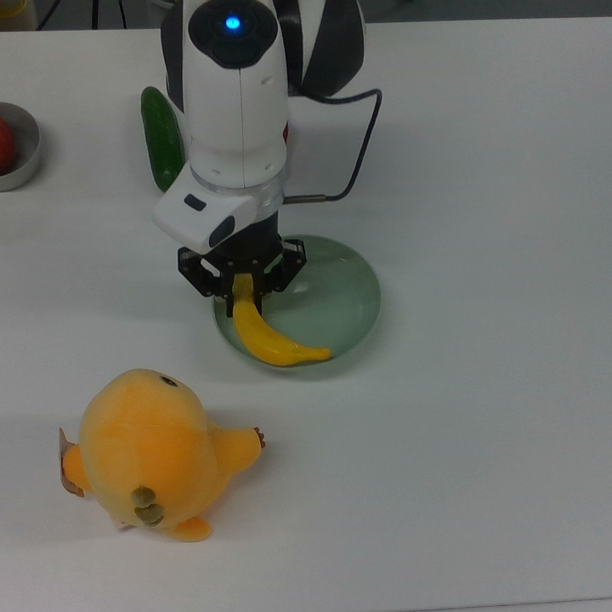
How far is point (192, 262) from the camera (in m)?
0.785
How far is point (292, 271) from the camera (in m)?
0.797
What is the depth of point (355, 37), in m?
0.662
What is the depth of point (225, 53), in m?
0.566
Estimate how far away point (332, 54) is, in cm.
66.0
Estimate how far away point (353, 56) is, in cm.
66.9
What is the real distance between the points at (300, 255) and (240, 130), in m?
0.207
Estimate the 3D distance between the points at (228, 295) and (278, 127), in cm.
24.4
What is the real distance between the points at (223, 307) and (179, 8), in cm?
32.4
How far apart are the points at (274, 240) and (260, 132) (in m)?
0.170
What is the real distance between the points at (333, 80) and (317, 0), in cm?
6.9
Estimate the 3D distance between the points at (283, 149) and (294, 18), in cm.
11.0
